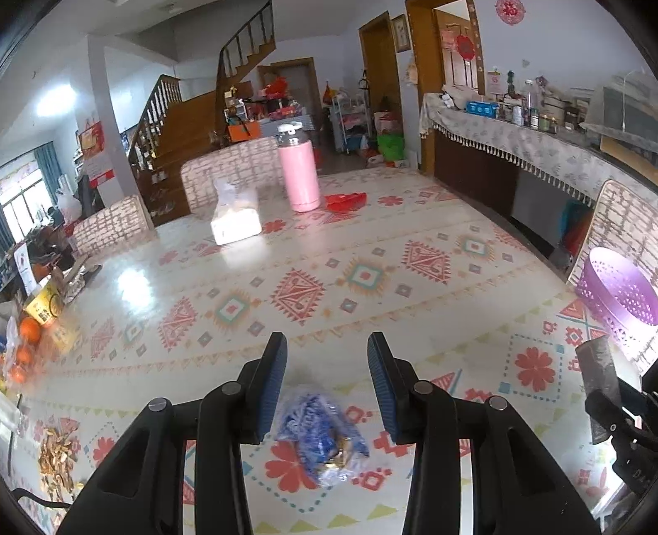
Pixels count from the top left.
the tissue pack @ x=236, y=217 to the patterned table @ x=413, y=229 dist: 31.7 cm
the crumpled blue wrapper @ x=321, y=437 observed depth: 15.6 cm
the surface at x=237, y=78 depth from viewpoint: 350.3 cm
the pink bottle @ x=298, y=175 camera depth: 47.5 cm
depth of the surface at x=260, y=146: 86.8 cm
depth of the red wrapper @ x=346, y=200: 50.4 cm
depth to the surface at x=131, y=233: 67.8 cm
the tissue pack @ x=236, y=217 depth (from camera): 44.6 cm
